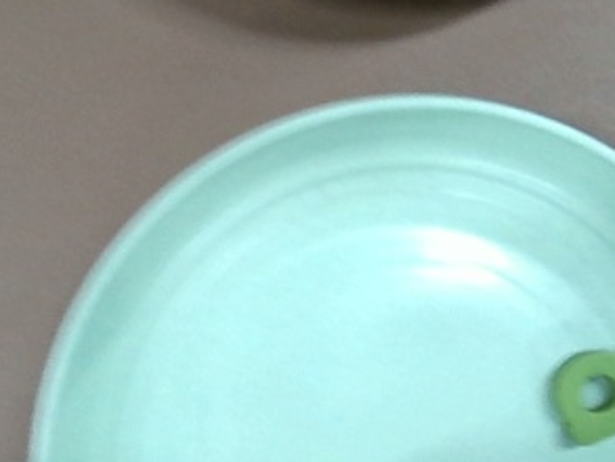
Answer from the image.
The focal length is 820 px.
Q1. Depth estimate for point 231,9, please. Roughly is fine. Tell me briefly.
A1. Around 243mm.

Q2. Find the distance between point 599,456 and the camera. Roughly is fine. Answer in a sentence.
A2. The depth is 226mm.

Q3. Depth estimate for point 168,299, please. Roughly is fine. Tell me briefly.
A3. 220mm.

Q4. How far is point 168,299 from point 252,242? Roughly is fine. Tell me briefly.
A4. Close to 27mm.

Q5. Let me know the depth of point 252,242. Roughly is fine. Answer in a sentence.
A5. It's 226mm away.

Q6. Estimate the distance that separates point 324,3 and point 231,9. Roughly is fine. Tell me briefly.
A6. Estimated: 27mm.

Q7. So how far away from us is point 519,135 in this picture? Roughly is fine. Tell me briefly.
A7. 217mm from the camera.

